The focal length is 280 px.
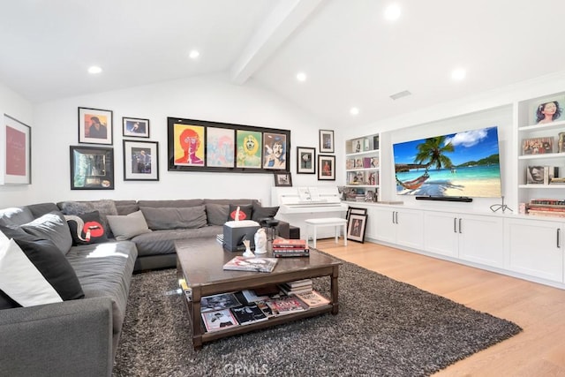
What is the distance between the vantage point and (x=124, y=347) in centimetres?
174

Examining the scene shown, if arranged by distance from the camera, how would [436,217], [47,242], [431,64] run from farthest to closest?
[436,217]
[431,64]
[47,242]

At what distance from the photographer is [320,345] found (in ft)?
5.85

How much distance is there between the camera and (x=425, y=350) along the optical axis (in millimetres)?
1740

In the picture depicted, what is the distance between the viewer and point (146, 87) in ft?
13.7

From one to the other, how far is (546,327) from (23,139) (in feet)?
17.2

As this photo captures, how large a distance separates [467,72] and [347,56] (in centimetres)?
142

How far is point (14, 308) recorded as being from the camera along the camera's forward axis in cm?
113

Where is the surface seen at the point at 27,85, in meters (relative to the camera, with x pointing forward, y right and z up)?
(2.95, -2.67, 1.08)

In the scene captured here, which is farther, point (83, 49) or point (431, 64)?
point (431, 64)

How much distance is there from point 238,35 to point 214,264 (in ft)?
9.11

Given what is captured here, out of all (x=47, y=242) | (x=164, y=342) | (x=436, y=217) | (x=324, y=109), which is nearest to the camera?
(x=47, y=242)

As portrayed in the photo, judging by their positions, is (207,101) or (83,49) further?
(207,101)

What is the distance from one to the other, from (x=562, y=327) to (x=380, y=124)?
369 cm

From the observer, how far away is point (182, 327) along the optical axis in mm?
1998

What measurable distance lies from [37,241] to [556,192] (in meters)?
4.64

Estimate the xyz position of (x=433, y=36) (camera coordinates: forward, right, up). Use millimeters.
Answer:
(2965, 1589, 1603)

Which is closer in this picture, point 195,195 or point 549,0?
point 549,0

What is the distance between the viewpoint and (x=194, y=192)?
4488 mm

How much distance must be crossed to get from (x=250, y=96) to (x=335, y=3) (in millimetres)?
2356

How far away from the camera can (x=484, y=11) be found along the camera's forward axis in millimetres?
2564

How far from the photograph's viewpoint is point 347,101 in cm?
479

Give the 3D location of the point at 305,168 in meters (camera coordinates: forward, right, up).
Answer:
(5.44, 0.44, 0.39)
